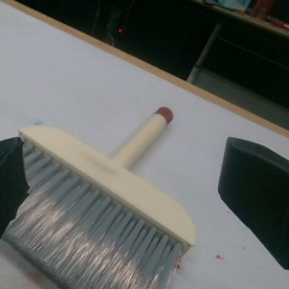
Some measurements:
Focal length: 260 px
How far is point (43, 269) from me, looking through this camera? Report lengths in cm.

14.7 centimeters

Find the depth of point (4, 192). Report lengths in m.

0.074 meters

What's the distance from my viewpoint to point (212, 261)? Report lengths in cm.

20.7 centimeters

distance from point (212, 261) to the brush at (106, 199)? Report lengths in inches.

3.6 inches

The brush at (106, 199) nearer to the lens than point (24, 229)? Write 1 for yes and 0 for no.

0

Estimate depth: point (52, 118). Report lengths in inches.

10.6 inches

